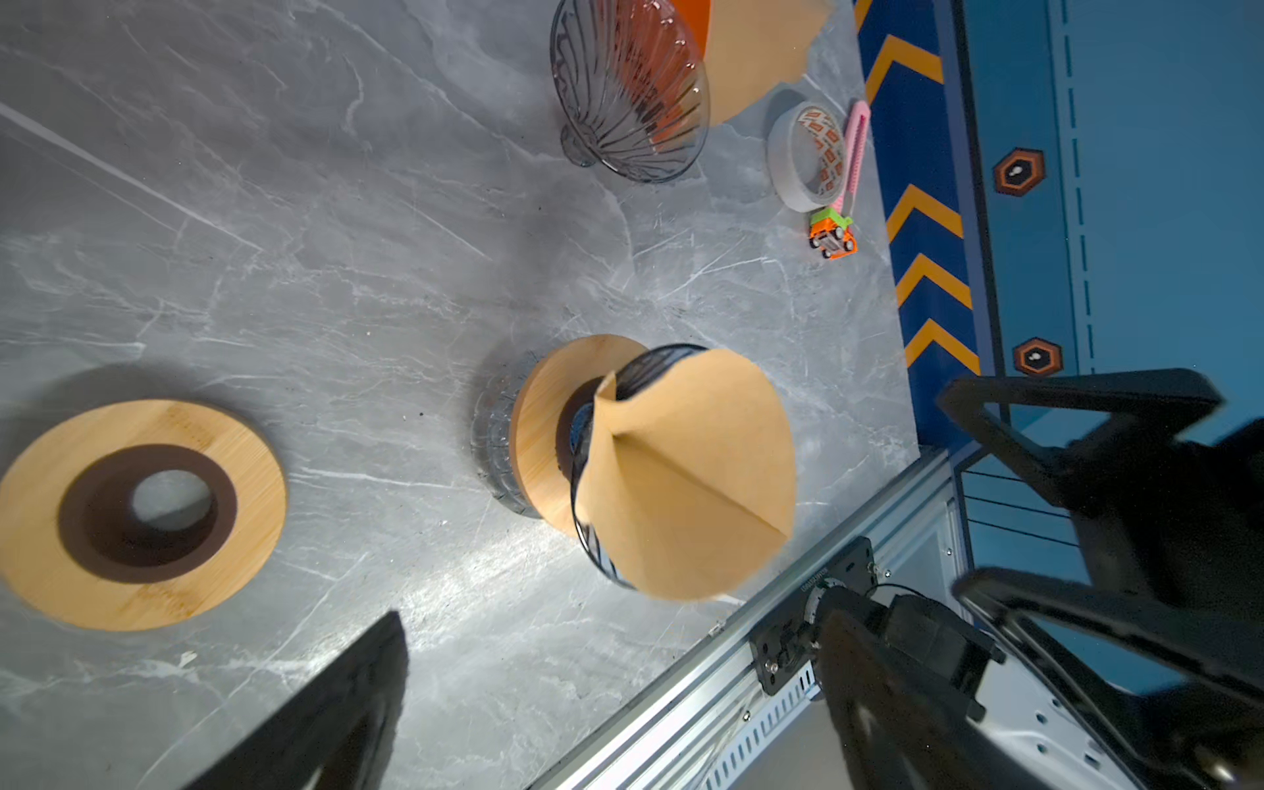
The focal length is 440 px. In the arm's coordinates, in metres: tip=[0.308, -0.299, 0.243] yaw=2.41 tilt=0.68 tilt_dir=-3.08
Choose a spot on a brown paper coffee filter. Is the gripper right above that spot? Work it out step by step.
Brown paper coffee filter: at (686, 484)
Spot straight below the gripper: (437, 470)
Offset right in the picture ≈ 0.092 m
Offset up in the picture ≈ 0.006 m, ignoring height (the point only appears below the landing spot because of the viewpoint)
Picture right, in the arm's axes = (cos(yaw), sin(yaw)) = (cos(2.41), sin(2.41)) = (-0.744, 0.668)
Picture up, in the arm's axes = (-sin(yaw), cos(yaw)) = (-0.668, -0.744)
Move = offset right × picture right + offset up × picture up = 0.092 × (-0.744, 0.668) + 0.006 × (-0.668, -0.744) = (-0.072, 0.057) m
New position = tip + move = (0.308, -0.299) + (-0.072, 0.057) = (0.236, -0.242) m
Length of the move = √((-0.072)² + 0.057²) = 0.092 m
Lined up (within 0.02 m)? 0.092 ≥ 0.02, so no
